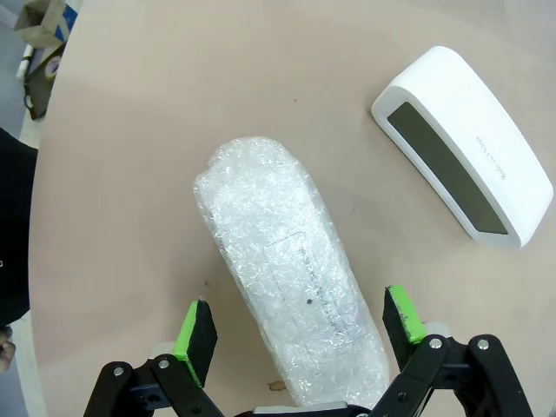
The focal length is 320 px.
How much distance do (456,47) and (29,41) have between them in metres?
1.76

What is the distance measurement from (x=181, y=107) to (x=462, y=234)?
9.47 inches

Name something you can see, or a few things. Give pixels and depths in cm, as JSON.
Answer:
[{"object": "wrapped clock", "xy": [287, 312], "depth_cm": 14.6}]

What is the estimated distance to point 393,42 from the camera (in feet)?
0.72

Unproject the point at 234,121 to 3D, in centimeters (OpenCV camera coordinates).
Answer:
(-3.1, -6.6, 22.2)

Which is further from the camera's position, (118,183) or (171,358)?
(118,183)

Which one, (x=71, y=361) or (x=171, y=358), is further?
(x=71, y=361)

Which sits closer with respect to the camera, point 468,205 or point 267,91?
point 468,205

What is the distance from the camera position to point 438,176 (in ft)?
0.65

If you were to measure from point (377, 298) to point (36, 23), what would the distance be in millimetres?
1687

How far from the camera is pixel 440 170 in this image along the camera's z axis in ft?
0.61

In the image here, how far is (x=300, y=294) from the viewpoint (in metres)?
0.15

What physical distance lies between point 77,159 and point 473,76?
0.29 m

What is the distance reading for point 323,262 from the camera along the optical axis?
0.479 ft

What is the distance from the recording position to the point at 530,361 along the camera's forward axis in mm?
219

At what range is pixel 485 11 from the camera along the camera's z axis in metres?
0.22

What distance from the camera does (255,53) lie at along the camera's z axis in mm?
221

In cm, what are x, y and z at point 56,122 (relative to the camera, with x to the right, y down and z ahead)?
(-19.8, -8.0, 22.4)
